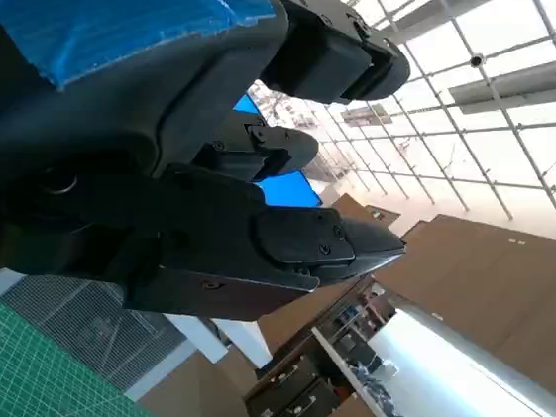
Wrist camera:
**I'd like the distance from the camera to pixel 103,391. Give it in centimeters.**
40.7

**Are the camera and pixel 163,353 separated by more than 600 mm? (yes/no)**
Yes.

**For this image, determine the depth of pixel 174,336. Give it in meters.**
1.248

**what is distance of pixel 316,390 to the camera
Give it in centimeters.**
230.2

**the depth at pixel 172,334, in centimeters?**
124.6

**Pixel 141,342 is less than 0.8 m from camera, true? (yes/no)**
No.

